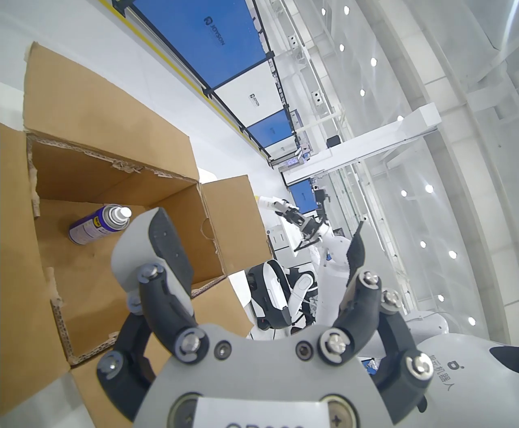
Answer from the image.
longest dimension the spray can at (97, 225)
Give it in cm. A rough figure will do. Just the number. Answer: 11
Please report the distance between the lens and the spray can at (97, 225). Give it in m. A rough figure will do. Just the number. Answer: 0.29
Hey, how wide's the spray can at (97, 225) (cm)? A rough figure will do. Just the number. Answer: 4
